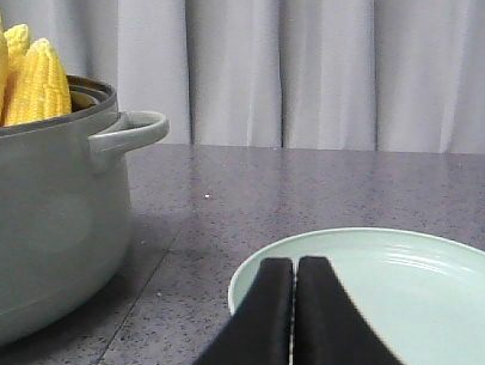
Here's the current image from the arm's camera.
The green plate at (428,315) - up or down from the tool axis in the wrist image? Down
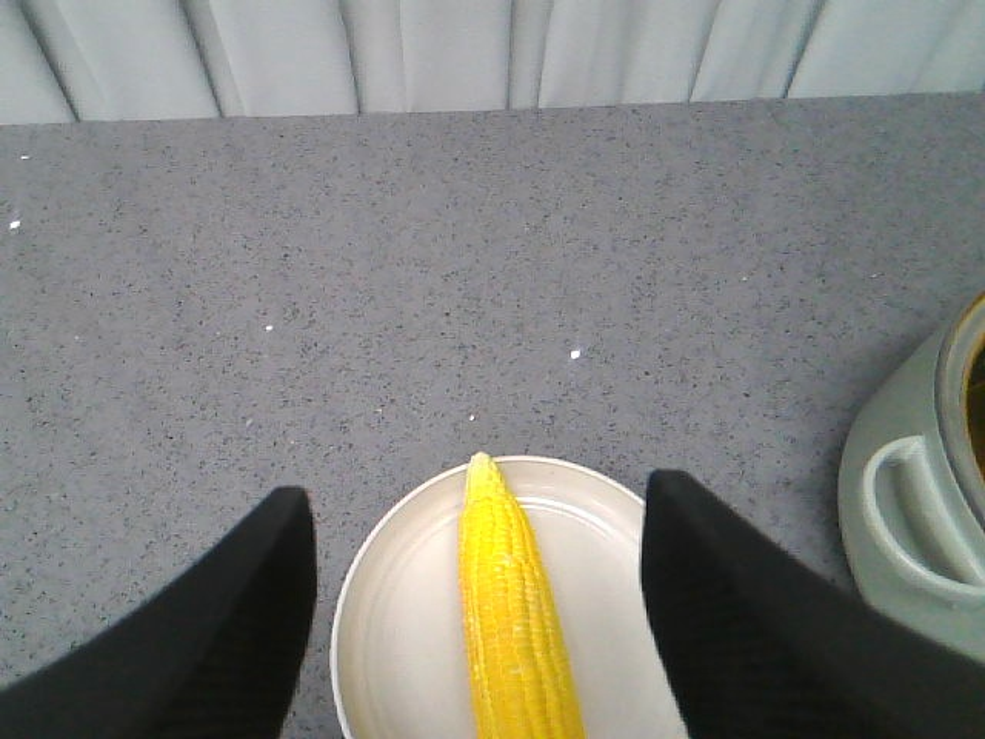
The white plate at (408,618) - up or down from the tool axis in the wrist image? Down
